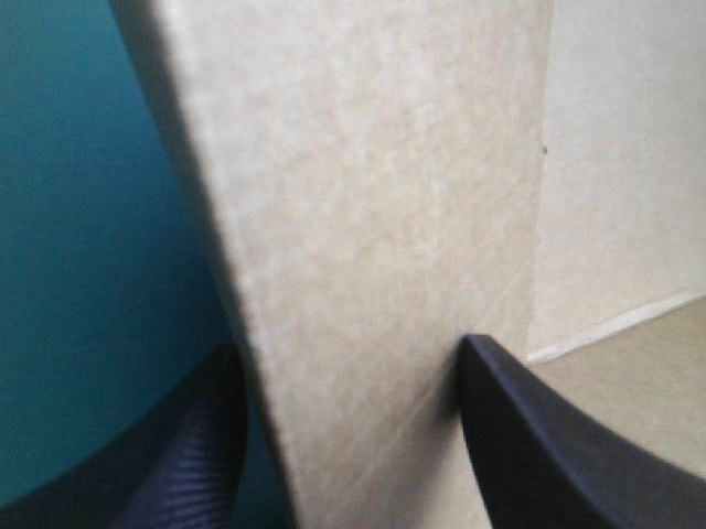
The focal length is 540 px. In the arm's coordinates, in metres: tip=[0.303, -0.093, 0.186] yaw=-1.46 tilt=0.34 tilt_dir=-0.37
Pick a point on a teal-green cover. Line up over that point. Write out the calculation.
Teal-green cover: at (98, 243)
Going straight down, the gripper lands at: (355, 380)
Error right in the image: about -0.082 m
Error up in the image: about 0.025 m
Image right, in the arm's axes = (cos(yaw), sin(yaw)) = (cos(-1.46), sin(-1.46)) = (0.111, -0.994)
Image up, in the arm's axes = (-sin(yaw), cos(yaw)) = (0.994, 0.111)
Move = error right * image right + error up * image up = -0.082 * (0.111, -0.994) + 0.025 * (0.994, 0.111) = (0.016, 0.084) m
New position = tip + move = (0.303, -0.093) + (0.016, 0.084) = (0.319, -0.009) m
Distance to move = sqrt(0.016^2 + 0.084^2) = 0.086 m
Lined up before the move (within 0.02 m)? 0.086 >= 0.02, so no
